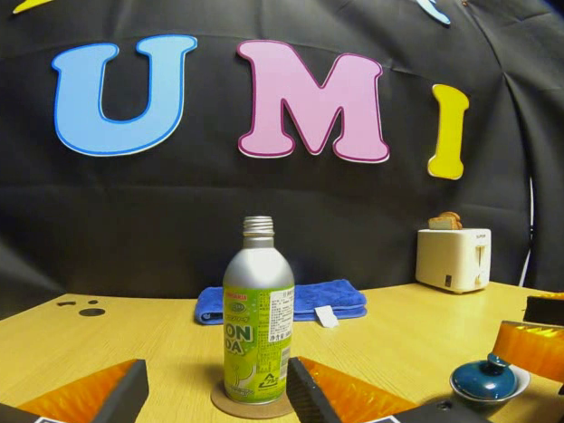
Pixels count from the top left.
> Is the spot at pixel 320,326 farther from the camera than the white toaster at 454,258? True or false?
false
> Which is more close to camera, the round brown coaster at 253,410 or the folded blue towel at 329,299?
the round brown coaster
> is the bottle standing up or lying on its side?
standing upright
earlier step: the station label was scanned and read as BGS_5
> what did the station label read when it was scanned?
the station label read BGS_5.
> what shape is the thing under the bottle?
it's a flat round disc.
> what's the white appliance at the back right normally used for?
it's normally used for toasting slices of bread.
